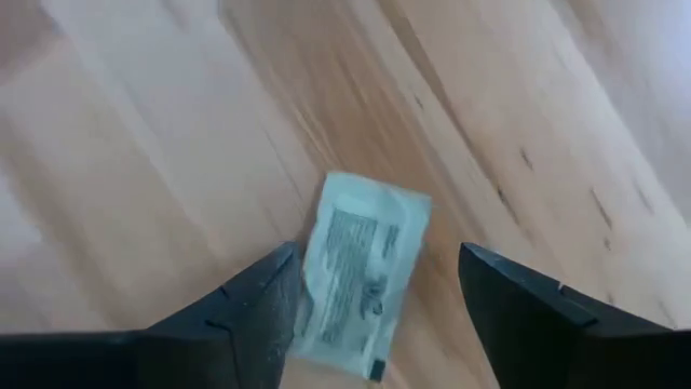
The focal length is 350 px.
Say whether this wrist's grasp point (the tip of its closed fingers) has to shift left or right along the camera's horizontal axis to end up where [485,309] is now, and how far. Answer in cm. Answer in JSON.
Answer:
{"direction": "right", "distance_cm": 2.3}

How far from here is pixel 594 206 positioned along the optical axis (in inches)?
4.43

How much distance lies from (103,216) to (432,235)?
10.7 centimetres

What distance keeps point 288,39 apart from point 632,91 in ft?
0.361

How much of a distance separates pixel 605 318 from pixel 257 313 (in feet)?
0.211

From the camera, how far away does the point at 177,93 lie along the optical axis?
4.39 inches

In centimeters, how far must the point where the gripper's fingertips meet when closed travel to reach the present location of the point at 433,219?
1.9

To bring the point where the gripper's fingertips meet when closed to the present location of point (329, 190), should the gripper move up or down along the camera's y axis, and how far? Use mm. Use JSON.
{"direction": "up", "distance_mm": 20}

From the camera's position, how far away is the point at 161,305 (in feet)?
0.376

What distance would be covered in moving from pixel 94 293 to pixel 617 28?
18.9cm

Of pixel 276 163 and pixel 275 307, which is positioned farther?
pixel 276 163

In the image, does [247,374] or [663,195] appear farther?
[663,195]

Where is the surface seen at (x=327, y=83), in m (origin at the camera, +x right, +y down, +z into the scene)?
(-0.008, -0.035, 0.111)

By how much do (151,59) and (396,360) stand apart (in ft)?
0.411

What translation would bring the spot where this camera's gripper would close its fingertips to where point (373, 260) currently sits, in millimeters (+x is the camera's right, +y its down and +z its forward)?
(-4, 3, 4)

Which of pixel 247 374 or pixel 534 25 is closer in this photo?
pixel 247 374

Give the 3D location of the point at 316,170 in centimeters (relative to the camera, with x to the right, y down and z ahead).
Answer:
(-1.1, -0.8, 11.2)

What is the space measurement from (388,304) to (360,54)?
3.16 inches

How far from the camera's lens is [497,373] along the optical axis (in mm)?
85

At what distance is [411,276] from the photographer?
11.4 centimetres

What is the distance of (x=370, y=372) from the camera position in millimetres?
115

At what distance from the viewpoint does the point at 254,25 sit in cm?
11.0

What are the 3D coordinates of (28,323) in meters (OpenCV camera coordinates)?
(-0.107, 0.043, 0.115)

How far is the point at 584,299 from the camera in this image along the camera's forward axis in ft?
0.227

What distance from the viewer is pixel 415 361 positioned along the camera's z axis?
11.5 cm
